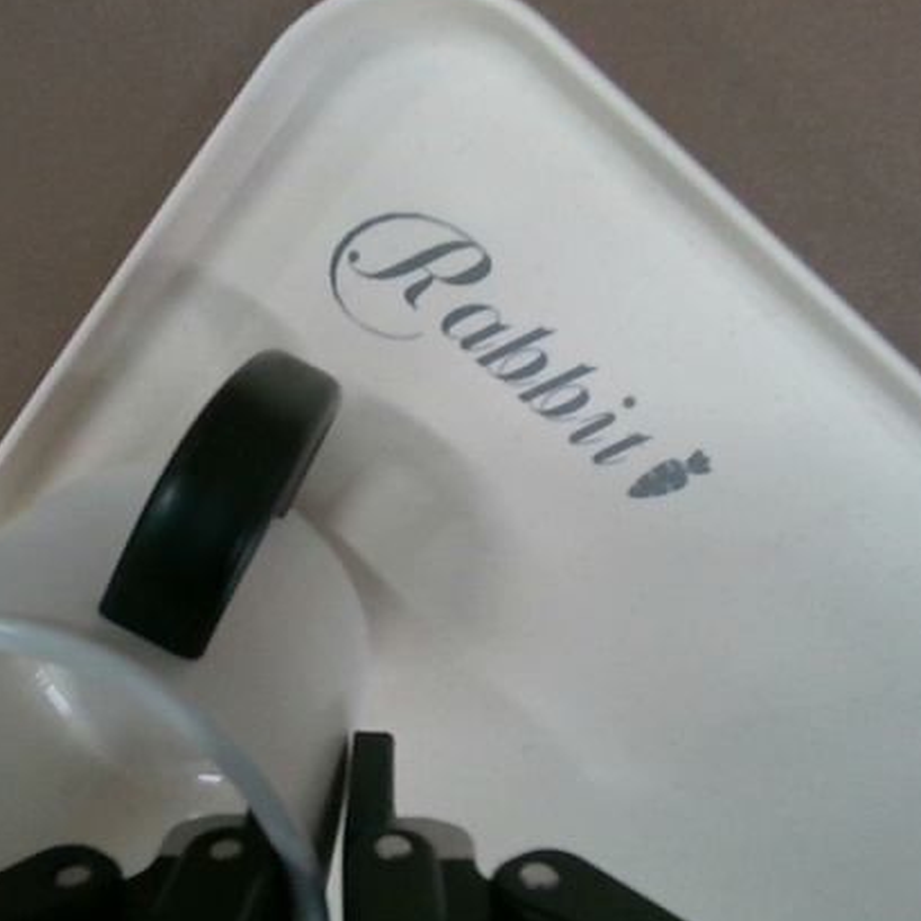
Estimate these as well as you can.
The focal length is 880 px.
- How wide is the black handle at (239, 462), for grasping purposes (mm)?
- Approximately 15 millimeters.
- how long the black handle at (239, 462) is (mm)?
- Approximately 45 millimeters.
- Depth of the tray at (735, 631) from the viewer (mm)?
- Approximately 189 millimeters.
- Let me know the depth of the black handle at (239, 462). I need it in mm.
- Approximately 113 millimeters.
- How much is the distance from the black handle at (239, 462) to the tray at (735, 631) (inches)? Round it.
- Approximately 5 inches.
